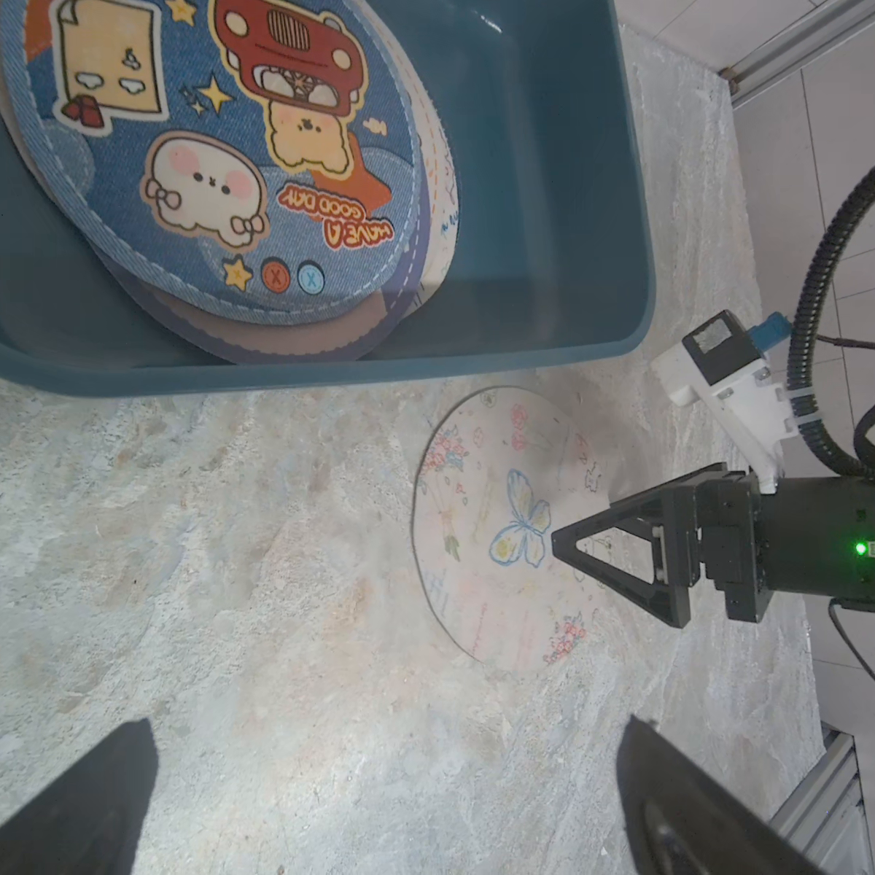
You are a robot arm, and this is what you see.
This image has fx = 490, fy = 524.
Which border of the frame, right or left, lies nearest the navy cartoon coaster seen at x=219, y=125?
Left
If the robot was trying to centre the navy cartoon coaster seen at x=219, y=125, did its aim overshoot to the left?
No
